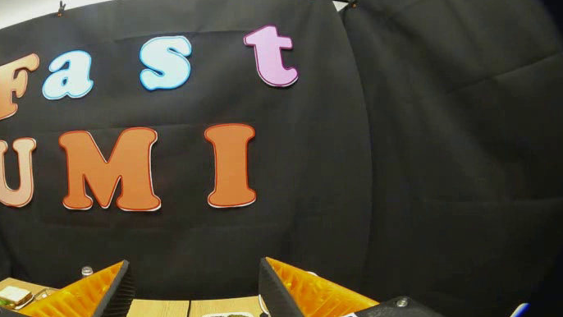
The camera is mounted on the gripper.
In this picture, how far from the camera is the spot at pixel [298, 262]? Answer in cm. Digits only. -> 86.3
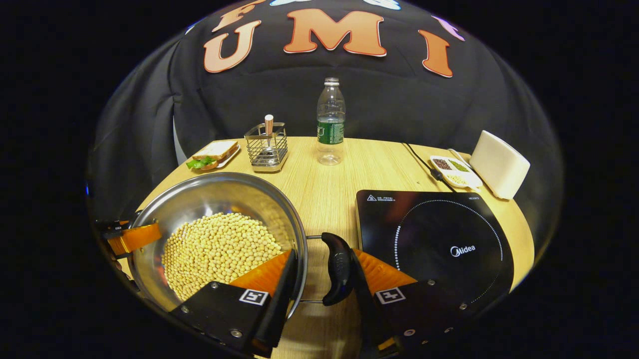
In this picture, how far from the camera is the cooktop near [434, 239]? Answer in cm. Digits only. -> 14.7
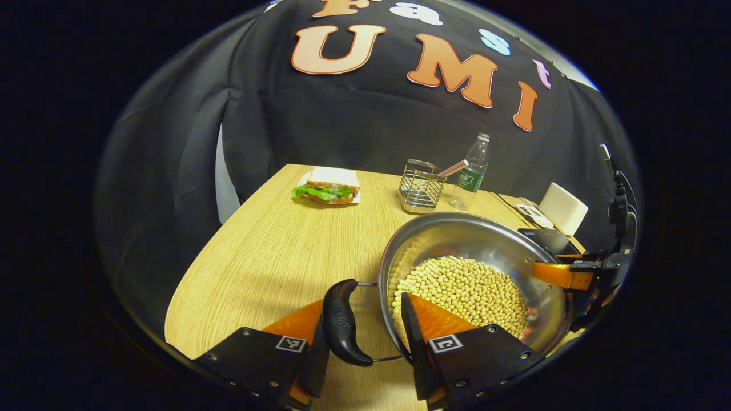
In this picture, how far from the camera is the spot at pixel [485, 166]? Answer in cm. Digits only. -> 39.0
